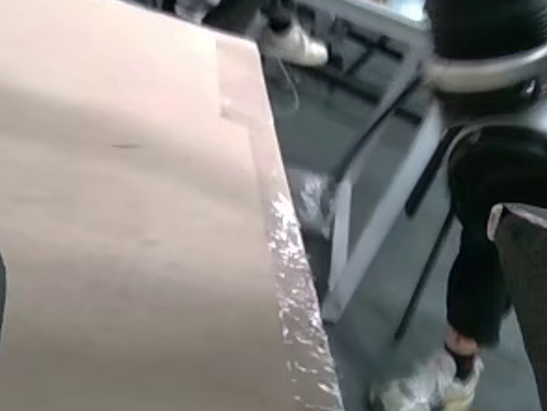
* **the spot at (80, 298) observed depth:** 292 millimeters
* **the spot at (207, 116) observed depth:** 506 millimeters
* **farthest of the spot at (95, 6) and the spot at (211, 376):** the spot at (95, 6)
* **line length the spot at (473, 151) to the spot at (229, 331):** 133 millimeters
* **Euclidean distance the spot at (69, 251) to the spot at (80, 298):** 32 millimeters
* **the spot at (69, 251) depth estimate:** 317 millimeters
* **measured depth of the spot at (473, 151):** 337 millimeters
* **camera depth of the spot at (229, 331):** 314 millimeters
